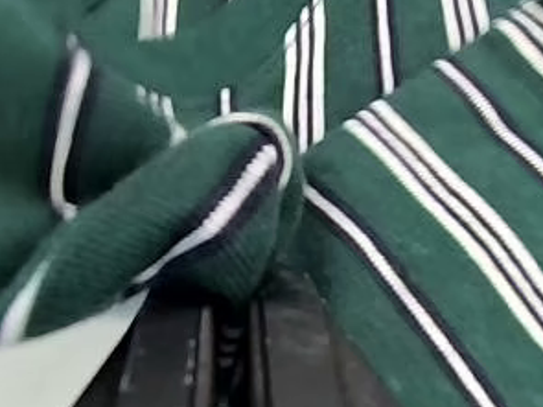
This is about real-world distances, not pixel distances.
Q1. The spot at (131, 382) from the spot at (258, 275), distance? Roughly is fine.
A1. The distance of the spot at (131, 382) from the spot at (258, 275) is about 2 cm.

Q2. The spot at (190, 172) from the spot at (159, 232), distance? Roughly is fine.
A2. The distance of the spot at (190, 172) from the spot at (159, 232) is about 1 cm.

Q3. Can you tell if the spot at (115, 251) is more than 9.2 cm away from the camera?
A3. No

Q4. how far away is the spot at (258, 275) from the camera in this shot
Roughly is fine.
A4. Measured from the camera, the spot at (258, 275) is 7 cm away.

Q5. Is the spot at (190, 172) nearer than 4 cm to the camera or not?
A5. No

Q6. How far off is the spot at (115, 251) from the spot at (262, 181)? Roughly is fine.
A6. The segment joining the spot at (262, 181) and the spot at (115, 251) has a length of 2 cm.

